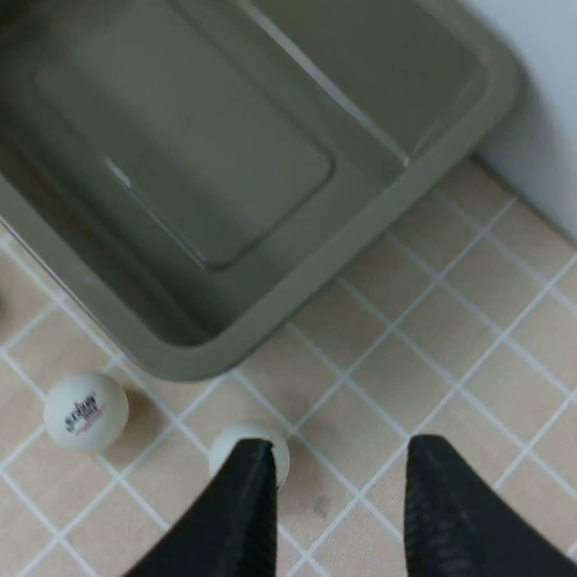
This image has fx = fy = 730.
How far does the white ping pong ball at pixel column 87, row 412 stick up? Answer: About 3.8 cm
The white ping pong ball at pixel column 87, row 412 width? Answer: About 3.9 cm
